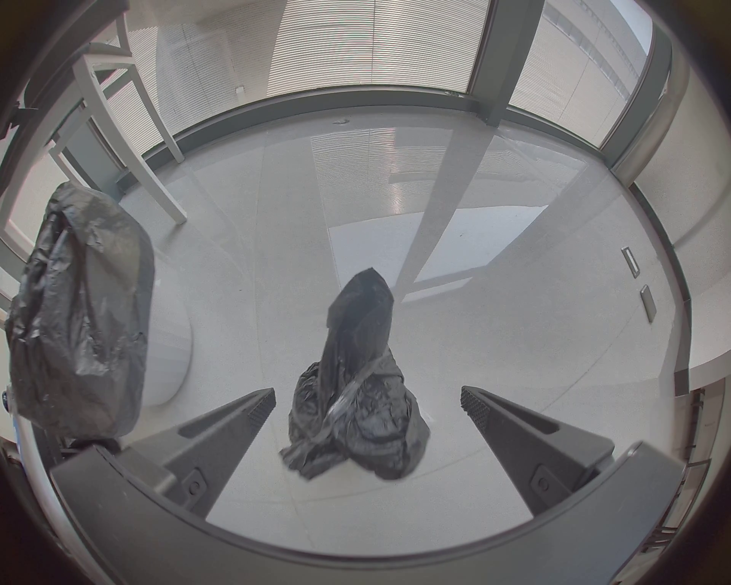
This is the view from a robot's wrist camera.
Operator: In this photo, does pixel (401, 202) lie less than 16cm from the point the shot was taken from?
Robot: No
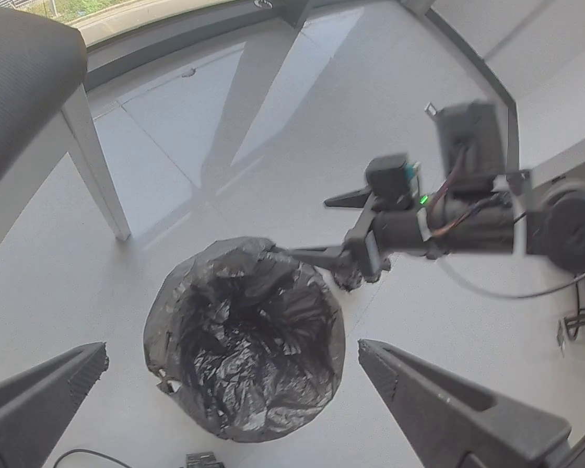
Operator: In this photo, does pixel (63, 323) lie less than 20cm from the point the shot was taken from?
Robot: No
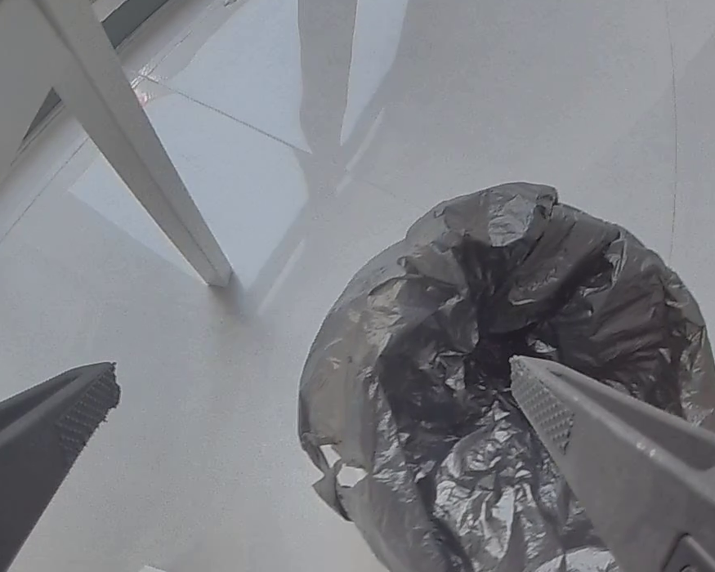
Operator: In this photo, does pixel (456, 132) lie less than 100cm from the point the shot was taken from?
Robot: Yes
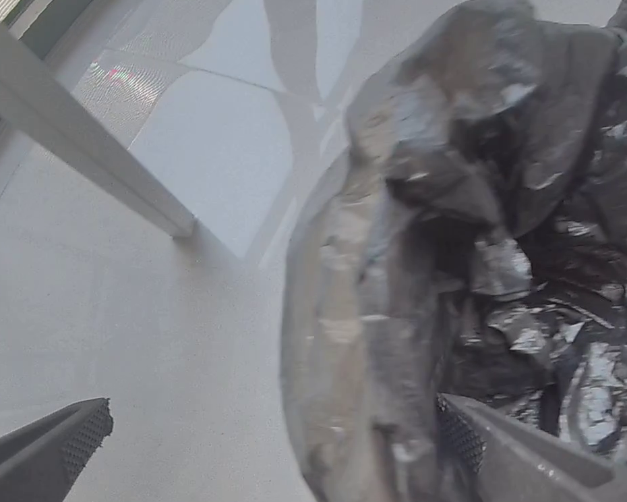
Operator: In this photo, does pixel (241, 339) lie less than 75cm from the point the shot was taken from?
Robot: Yes
